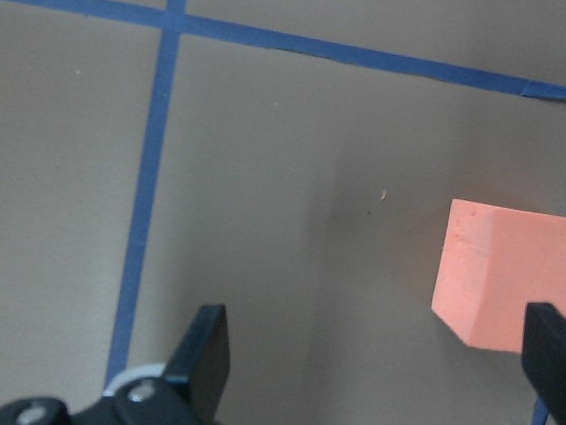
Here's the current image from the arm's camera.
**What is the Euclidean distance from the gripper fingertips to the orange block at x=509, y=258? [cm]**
Estimated at 9.0 centimeters.

